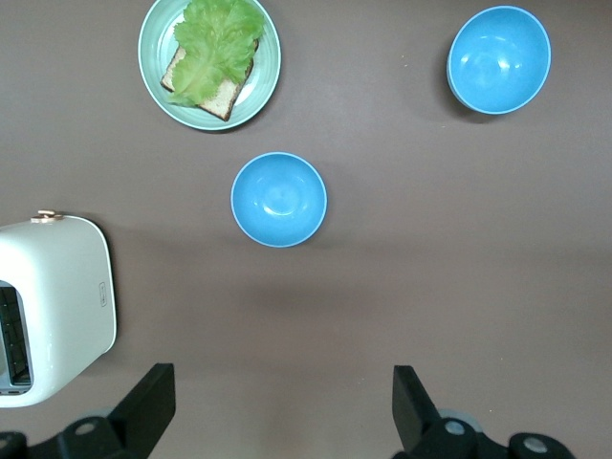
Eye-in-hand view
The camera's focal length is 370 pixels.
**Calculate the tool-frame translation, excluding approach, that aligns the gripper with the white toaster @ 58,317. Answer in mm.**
307 to the left, 71 down

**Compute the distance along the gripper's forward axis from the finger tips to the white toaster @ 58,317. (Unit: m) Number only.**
0.295

